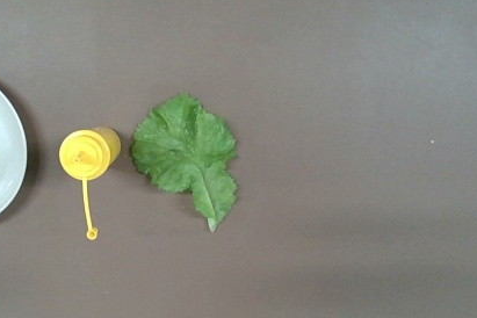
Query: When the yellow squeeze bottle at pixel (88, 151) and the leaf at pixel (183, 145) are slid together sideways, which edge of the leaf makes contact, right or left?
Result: left
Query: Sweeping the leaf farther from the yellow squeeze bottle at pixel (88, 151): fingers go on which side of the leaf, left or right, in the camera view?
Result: left
